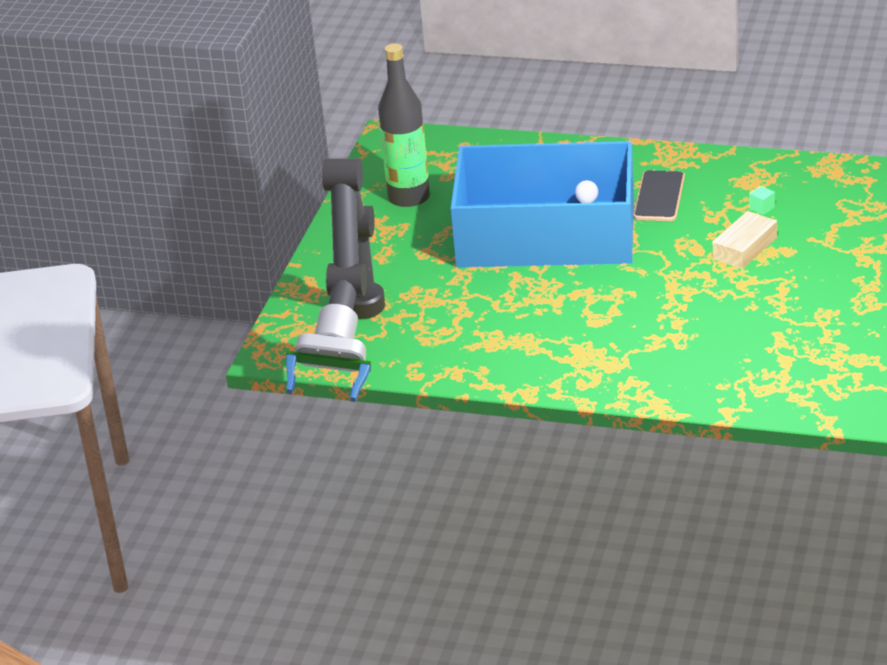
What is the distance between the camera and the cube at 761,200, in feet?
13.5 feet
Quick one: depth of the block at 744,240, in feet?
13.1 feet
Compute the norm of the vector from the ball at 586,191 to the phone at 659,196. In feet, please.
0.5 feet
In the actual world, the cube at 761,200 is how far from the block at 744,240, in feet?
0.4 feet
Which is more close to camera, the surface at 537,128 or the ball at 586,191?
the ball at 586,191
